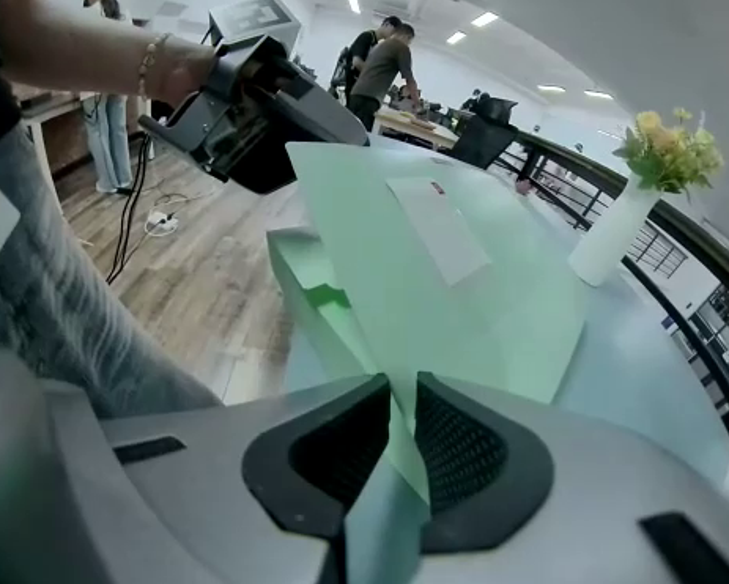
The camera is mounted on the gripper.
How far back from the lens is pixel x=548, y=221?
575 mm
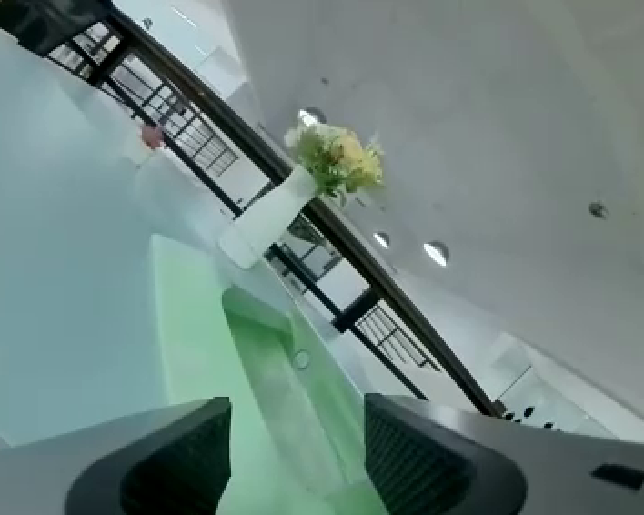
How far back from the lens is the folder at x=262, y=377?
307 mm
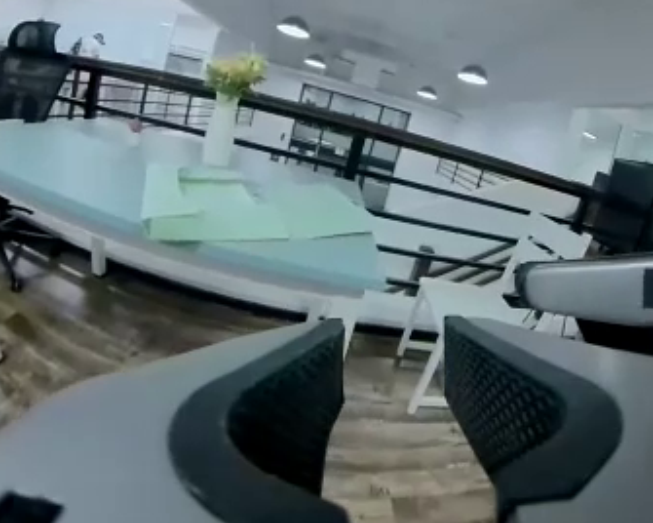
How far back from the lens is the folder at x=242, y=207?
653 mm
